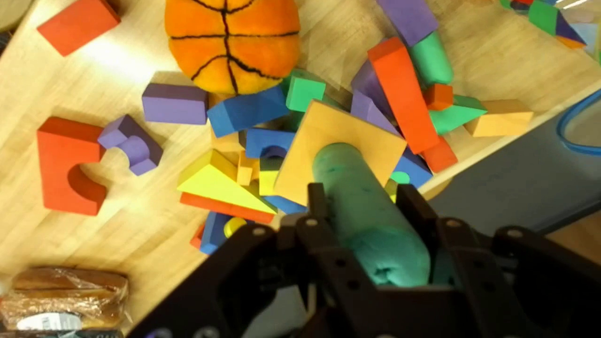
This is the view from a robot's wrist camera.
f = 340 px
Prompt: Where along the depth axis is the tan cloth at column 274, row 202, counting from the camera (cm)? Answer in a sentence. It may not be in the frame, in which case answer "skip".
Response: skip

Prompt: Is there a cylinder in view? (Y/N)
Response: Y

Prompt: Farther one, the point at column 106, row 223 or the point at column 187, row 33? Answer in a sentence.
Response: The farther one is the point at column 106, row 223.

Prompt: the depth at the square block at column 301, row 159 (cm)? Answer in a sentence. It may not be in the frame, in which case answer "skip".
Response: The square block at column 301, row 159 sits about 23.0 centimetres away.

